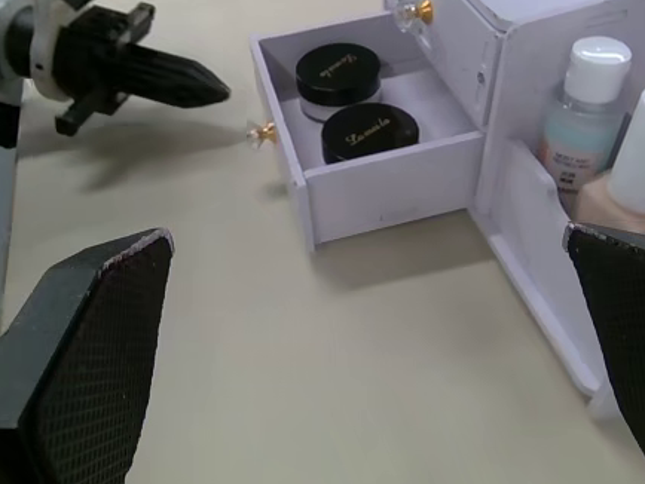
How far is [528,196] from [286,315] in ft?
0.42

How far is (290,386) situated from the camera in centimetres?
27.0

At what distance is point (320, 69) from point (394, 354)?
18.7 centimetres

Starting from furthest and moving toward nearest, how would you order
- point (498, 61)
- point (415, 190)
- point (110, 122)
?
1. point (110, 122)
2. point (415, 190)
3. point (498, 61)

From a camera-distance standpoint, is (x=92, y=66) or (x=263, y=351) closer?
(x=263, y=351)

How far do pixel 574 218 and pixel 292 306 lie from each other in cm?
13.9

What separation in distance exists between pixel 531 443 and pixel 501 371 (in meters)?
0.03

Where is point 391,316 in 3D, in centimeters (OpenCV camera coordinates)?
(3.4, 3.6, 29.3)

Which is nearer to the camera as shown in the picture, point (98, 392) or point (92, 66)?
point (98, 392)

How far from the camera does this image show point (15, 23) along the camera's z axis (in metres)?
0.36

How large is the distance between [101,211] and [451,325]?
21.3 cm

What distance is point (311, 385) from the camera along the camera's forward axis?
0.887ft

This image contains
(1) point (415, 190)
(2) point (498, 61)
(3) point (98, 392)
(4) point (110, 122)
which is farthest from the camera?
(4) point (110, 122)

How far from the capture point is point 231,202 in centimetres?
35.0

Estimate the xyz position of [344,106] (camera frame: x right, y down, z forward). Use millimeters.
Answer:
(13, -85, 358)

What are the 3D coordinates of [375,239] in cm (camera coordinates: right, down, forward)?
(2.9, -0.2, 32.7)

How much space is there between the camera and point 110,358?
76 millimetres

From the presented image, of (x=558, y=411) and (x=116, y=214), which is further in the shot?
(x=116, y=214)

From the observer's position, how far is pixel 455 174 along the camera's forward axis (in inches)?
11.91

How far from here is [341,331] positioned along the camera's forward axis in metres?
0.29

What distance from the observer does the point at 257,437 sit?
0.840 feet

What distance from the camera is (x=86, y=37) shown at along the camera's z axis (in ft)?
1.16

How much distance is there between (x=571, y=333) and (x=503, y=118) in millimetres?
100
